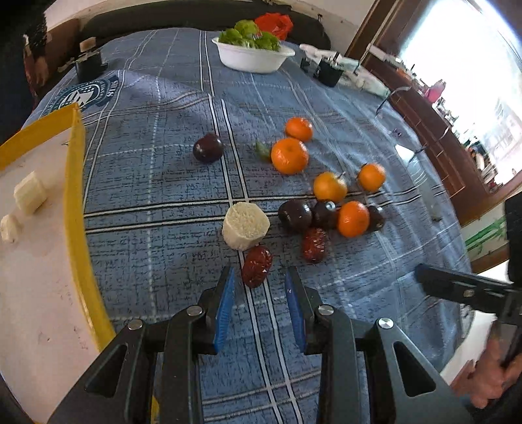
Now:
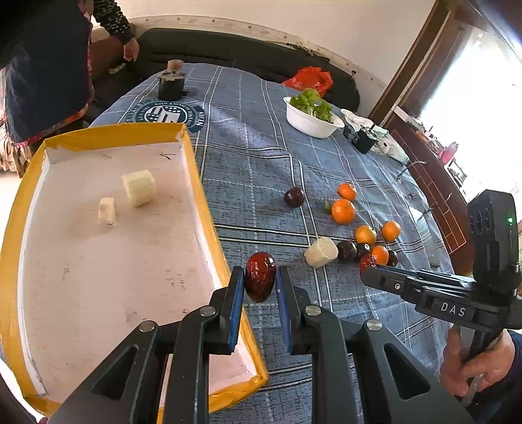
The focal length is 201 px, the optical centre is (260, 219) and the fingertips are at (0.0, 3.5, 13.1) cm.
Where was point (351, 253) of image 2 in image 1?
[301, 220]
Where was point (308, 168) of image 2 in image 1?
[238, 108]
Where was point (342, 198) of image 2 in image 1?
[289, 137]
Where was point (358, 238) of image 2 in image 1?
[317, 192]
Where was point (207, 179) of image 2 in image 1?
[101, 156]
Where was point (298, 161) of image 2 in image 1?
[221, 101]
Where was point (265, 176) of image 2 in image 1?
[174, 131]
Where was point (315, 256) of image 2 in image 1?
[228, 235]
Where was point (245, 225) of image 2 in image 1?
[136, 204]
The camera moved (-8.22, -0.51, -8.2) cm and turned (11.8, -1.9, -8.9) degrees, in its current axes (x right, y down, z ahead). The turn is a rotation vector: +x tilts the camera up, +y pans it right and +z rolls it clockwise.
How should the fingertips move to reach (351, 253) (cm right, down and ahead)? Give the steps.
In image 1: (301, 220)
Lens distortion: too large to triangulate
Estimated depth ~ 23.7 cm
Right of the camera ~ 11.8 cm
Down from the camera ~ 4.4 cm
From the fingertips = (right, down, depth) - fingertips = (11.8, 4.4, 23.7) - (0.0, 3.5, 13.1) = (11.8, 0.9, 10.6) cm
Between the fingers? no
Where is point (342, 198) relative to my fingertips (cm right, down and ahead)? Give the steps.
In image 1: (289, 137)
Lens distortion: too large to triangulate
Estimated depth ~ 30.7 cm
Right of the camera ~ 13.4 cm
Down from the camera ~ -3.5 cm
From the fingertips = (right, down, depth) - fingertips = (13.4, -3.5, 30.7) - (0.0, 3.5, 13.1) = (13.4, -7.0, 17.6) cm
Between the fingers? no
